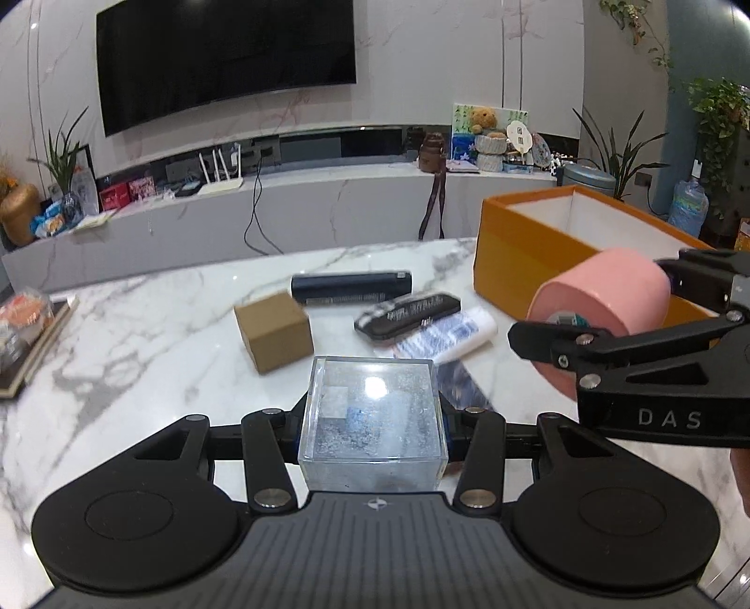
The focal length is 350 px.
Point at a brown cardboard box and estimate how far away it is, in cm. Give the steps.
Pixel: (274, 326)
Endpoints: (243, 342), (308, 320)
Apparent size = √((308 − 243)² + (342 − 320)²) = 69 px
True size ≈ 6.0 cm
Depth = focal length × true size / apparent size = 350 × 6.0 / 69 = 30.4 cm
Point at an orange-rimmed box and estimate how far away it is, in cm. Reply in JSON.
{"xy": [535, 235], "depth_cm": 29.7}
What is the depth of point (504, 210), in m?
0.319
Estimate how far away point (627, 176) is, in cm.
136.0
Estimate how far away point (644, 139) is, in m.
1.405
